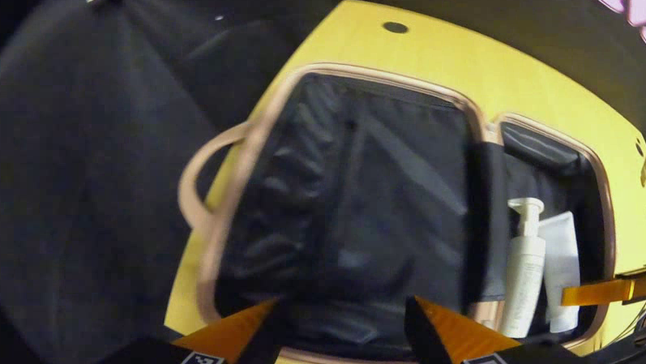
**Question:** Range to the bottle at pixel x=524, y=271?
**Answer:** about 7.4 inches

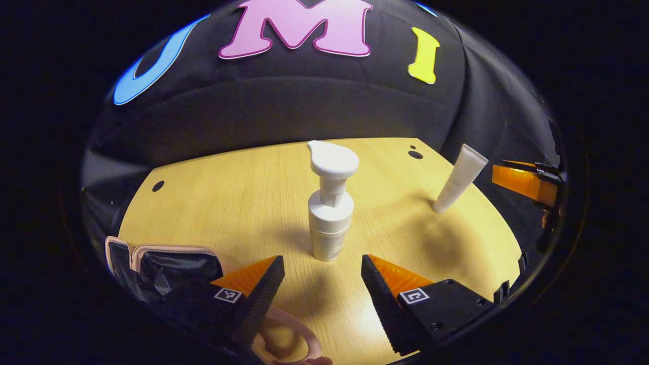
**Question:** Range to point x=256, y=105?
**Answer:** about 13.3 inches

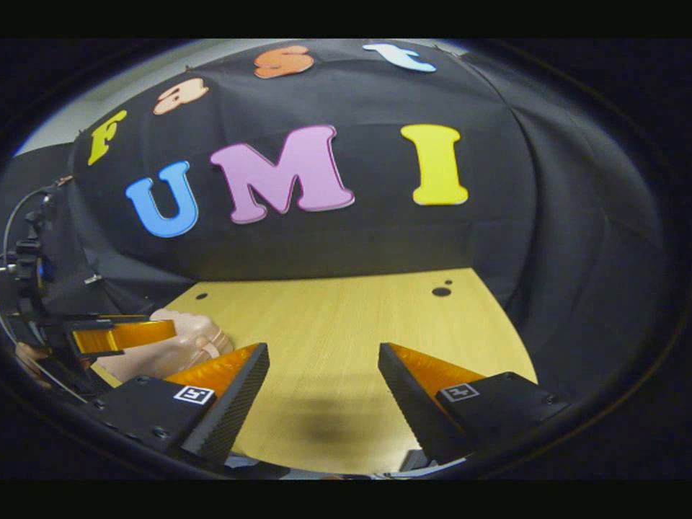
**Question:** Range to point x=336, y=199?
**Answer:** about 23.2 inches

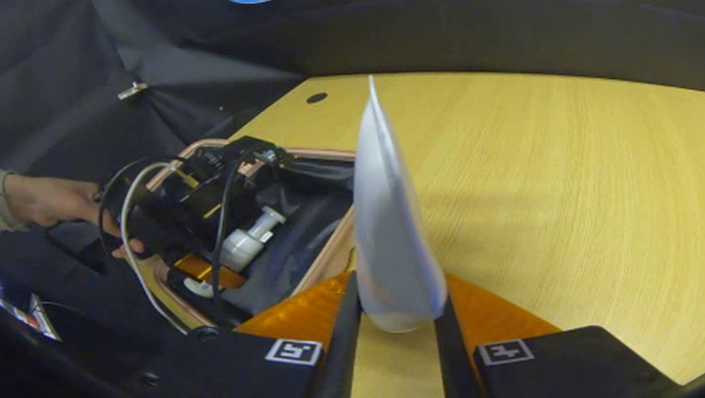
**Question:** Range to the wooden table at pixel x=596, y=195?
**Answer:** about 10.3 inches

